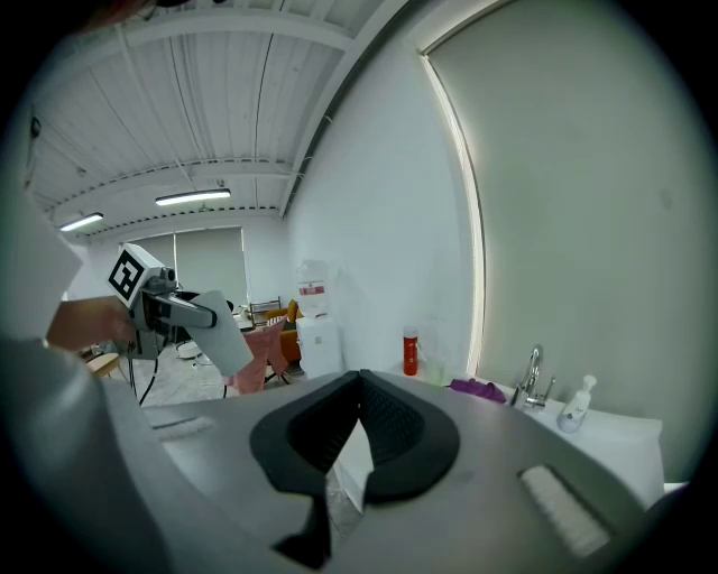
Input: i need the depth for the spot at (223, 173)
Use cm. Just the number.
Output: 168.7
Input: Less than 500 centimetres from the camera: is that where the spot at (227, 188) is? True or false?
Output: true
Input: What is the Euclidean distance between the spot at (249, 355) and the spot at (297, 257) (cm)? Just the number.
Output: 285.6
